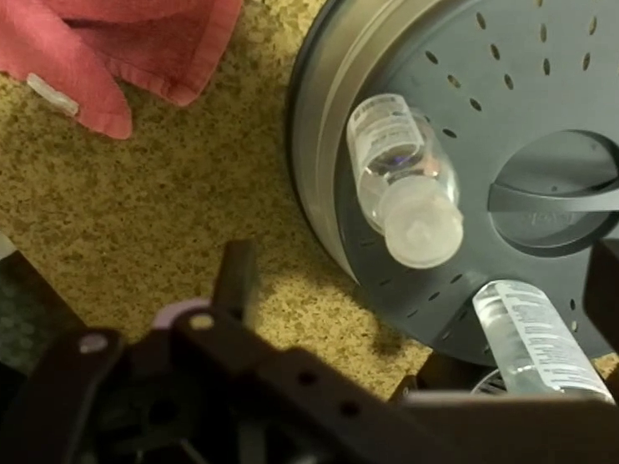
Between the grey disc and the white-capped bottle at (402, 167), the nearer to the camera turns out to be the white-capped bottle.
